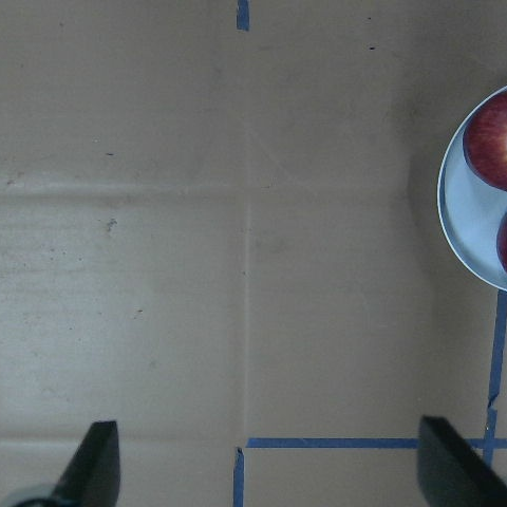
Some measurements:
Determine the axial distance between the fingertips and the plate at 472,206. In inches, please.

10.4 inches

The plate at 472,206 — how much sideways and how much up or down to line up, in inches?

right 7.7 inches, up 2.9 inches

